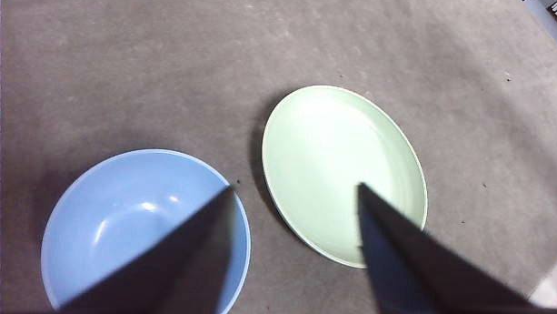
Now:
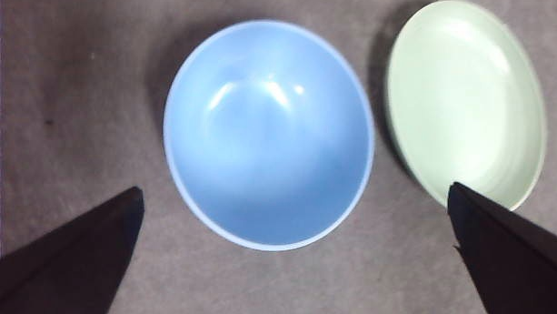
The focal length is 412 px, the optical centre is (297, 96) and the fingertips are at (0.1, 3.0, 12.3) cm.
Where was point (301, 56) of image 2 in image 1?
[172, 173]
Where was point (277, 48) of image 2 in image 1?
[147, 172]
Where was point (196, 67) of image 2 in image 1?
[67, 211]
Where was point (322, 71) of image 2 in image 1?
[194, 180]
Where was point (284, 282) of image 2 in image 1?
out of view
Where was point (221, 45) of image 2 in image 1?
[88, 185]
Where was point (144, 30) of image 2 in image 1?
[27, 191]
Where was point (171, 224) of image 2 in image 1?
out of view
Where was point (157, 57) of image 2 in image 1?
[43, 211]
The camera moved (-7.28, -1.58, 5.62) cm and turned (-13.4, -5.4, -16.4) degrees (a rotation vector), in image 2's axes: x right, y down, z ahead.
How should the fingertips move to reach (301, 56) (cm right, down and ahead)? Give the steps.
Match in image 1: (172, 173)
Lens distortion: small
With the camera's turn undone = (172, 173) rotated by (13.4, 5.4, 16.4) degrees = (211, 45)
Shift in x = 211 - 301 = -90 px
Pixels from centre = 211 - 297 = -86 px
Depth = (focal length · move right - pixels from centre · move ahead) / shift = (412 · (-7.28) - (-86) · 5.62) / (-90) = (-2999.36 - (-483.32)) / (-90) = -2516.04 / (-90) = 28.0 cm
Right of the camera = (x - centre x) · depth / focal length = (301 - 297) · 28.0 / 412 = 0.3 cm
Down from the camera = (y - centre y) · depth / focal length = (56 - 96) · 28.0 / 412 = -2.7 cm
From the fingertips = (right, down, depth) - fingertips = (0.3, -2.7, 28.0) - (0.1, 3.0, 12.3) = (0.2, -5.7, 15.7) cm
Between the fingers? no
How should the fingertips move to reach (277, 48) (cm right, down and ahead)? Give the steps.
Match in image 1: (147, 172)
Lens distortion: small
With the camera's turn undone = (147, 172) rotated by (13.4, 5.4, 16.4) degrees = (189, 37)
Shift in x = 189 - 277 = -88 px
Pixels from centre = 189 - 297 = -108 px
Depth = (focal length · move right - pixels from centre · move ahead) / shift = (412 · (-7.28) - (-108) · 5.62) / (-88) = (-2999.36 - (-606.96)) / (-88) = -2392.4 / (-88) = 27.2 cm
Right of the camera = (x - centre x) · depth / focal length = (277 - 297) · 27.2 / 412 = -1.3 cm
Down from the camera = (y - centre y) · depth / focal length = (48 - 96) · 27.2 / 412 = -3.2 cm
From the fingertips = (right, down, depth) - fingertips = (-1.3, -3.2, 27.2) - (0.1, 3.0, 12.3) = (-1.4, -6.2, 14.9) cm
Between the fingers? no
